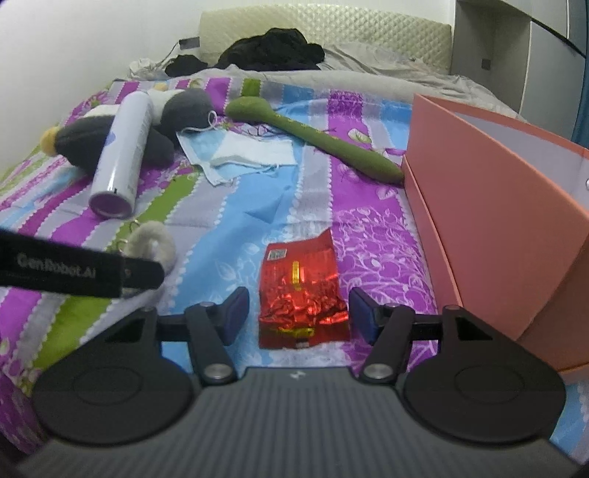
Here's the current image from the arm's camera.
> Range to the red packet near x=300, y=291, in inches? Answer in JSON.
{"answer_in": 6.3}
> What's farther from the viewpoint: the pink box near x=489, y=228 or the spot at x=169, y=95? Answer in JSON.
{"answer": "spot at x=169, y=95"}
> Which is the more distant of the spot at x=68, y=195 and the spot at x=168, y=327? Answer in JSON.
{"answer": "spot at x=68, y=195"}
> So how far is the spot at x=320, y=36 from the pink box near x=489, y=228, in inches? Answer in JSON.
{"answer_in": 78.8}
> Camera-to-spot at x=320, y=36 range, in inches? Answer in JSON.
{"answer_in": 62.3}
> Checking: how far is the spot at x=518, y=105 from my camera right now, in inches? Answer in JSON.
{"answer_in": 51.5}
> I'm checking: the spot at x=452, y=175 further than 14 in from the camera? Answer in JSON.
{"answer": false}
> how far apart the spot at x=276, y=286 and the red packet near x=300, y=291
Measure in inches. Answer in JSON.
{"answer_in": 0.6}
